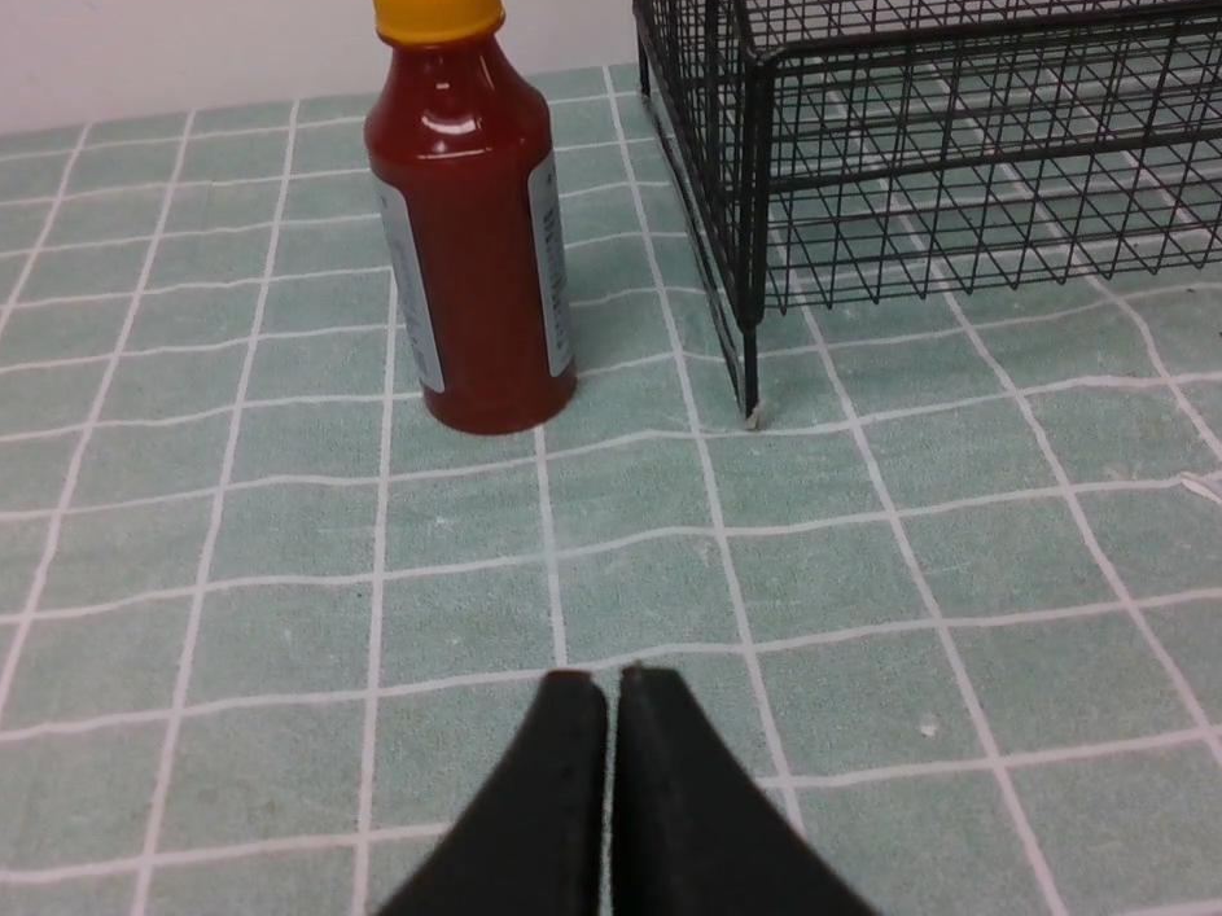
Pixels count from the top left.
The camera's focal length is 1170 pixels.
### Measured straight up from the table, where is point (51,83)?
18 millimeters

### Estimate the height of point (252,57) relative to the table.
21 millimeters

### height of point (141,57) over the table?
26 millimeters

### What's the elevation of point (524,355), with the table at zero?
27 millimeters

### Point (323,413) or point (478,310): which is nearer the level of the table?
point (323,413)

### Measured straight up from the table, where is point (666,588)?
0 millimeters

